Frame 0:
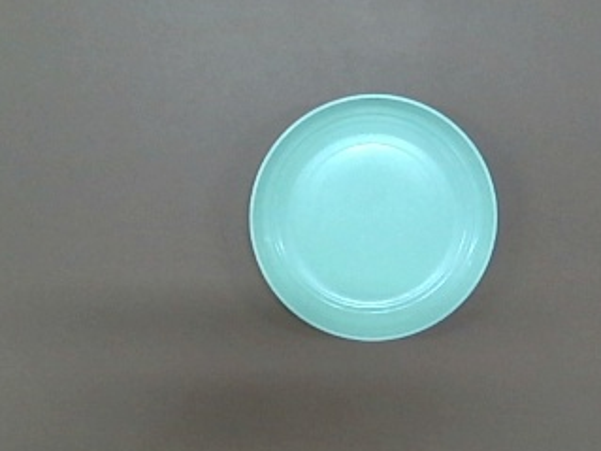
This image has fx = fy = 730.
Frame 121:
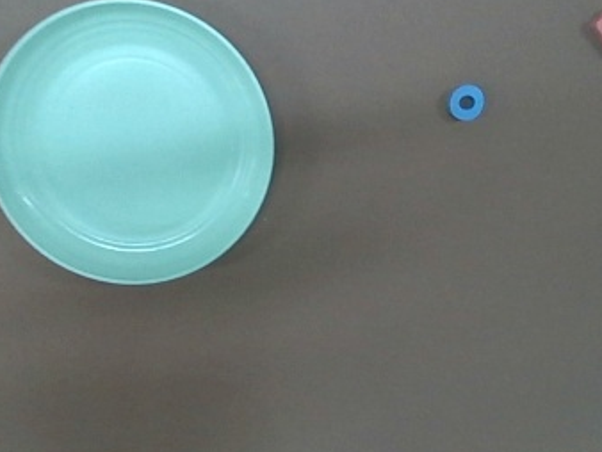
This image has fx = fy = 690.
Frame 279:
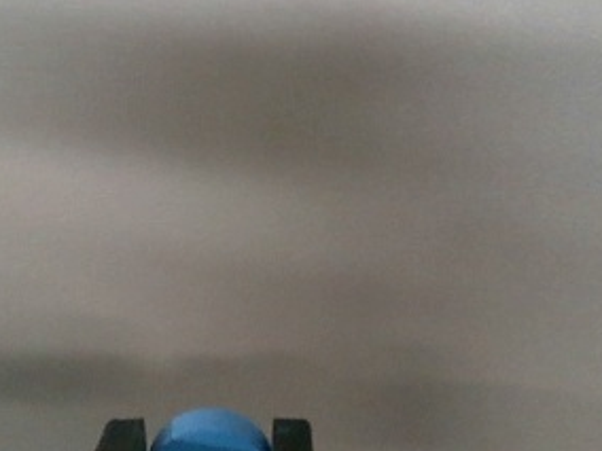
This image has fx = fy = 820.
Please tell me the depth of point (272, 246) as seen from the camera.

192 mm

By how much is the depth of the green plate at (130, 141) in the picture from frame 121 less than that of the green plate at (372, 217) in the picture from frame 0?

123 mm

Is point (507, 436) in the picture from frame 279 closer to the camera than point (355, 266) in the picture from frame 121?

yes

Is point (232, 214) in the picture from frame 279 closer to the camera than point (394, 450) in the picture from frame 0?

yes

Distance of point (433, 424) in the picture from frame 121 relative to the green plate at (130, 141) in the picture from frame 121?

340 mm

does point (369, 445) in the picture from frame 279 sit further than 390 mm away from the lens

no

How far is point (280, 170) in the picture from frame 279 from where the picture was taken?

186 mm

